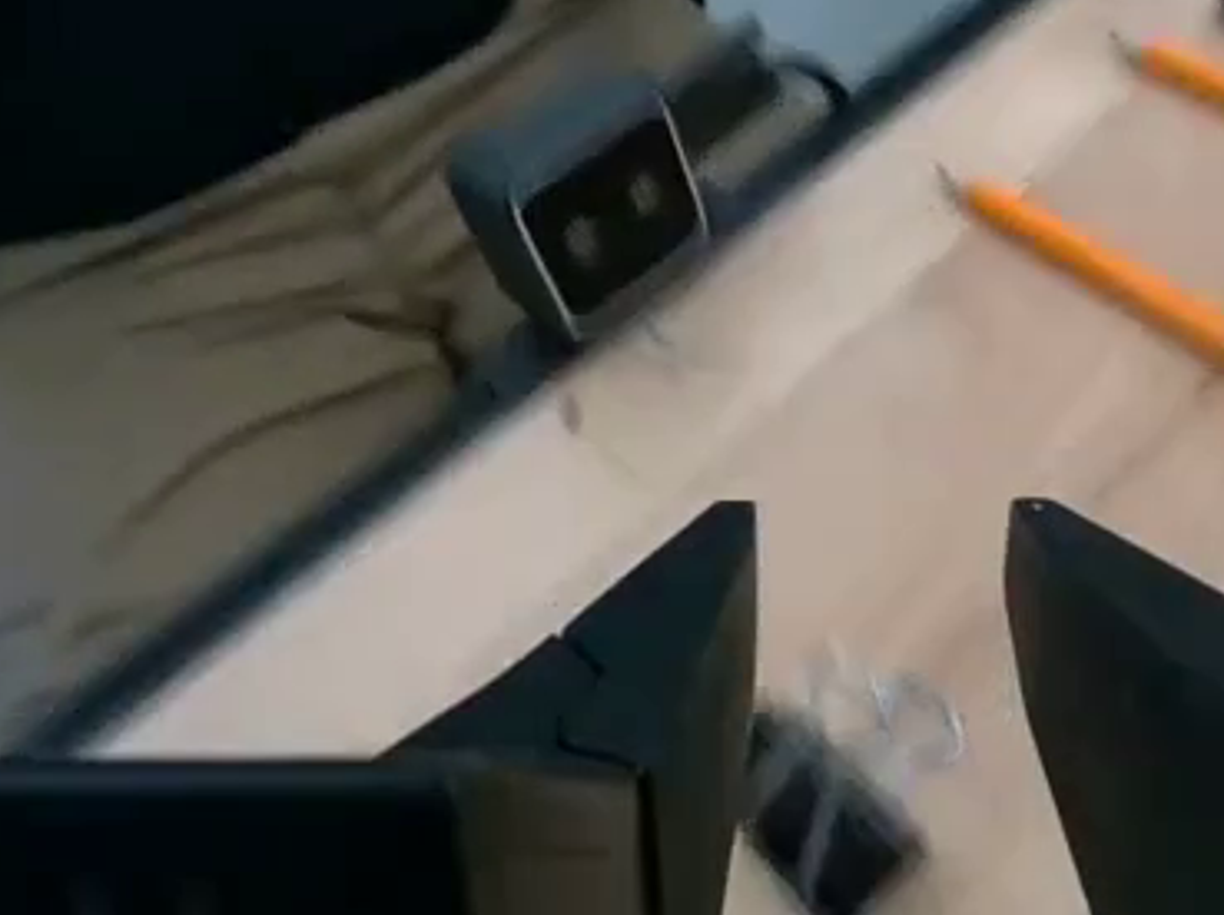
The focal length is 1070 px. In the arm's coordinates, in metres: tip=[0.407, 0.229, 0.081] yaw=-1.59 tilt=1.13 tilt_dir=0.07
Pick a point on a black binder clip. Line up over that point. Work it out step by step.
Black binder clip: at (830, 817)
Going straight down, the gripper lands at: (931, 827)
Gap right in the picture ≈ -0.015 m
Gap up in the picture ≈ 0.001 m
Picture right, in the arm's axes = (cos(yaw), sin(yaw)) = (cos(-1.59), sin(-1.59)) = (-0.019, -1.000)
Picture up, in the arm's axes = (-sin(yaw), cos(yaw)) = (1.000, -0.019)
Move = gap right × picture right + gap up × picture up = -0.015 × (-0.019, -1.000) + 0.001 × (1.000, -0.019) = (0.001, 0.015) m
Goal = tip + move = (0.407, 0.229) + (0.001, 0.015) = (0.408, 0.244) m
Distance to move = √(0.001² + 0.015²) = 0.015 m
Already lined up (within 0.02 m)? 0.015 < 0.02, so yes
